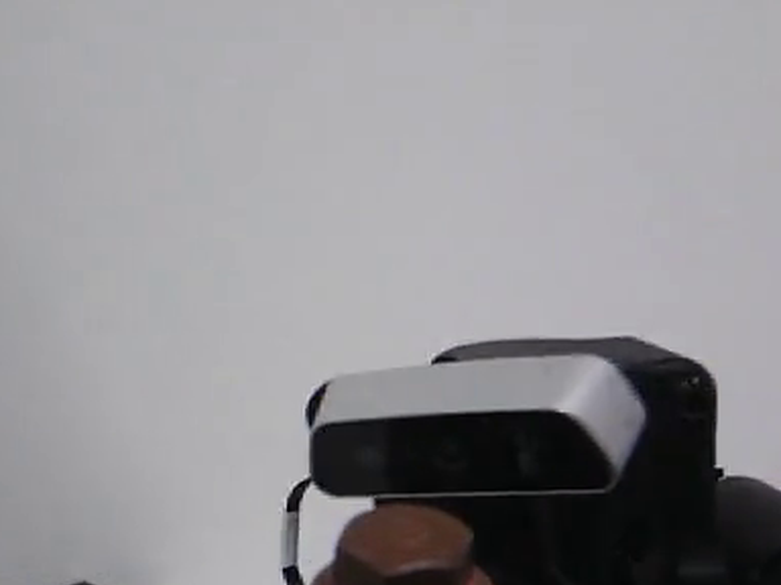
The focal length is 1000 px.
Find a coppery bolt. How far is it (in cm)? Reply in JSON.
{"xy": [401, 565], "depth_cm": 9.5}
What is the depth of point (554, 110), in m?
0.679
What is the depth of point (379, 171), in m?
0.750
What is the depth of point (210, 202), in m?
0.825
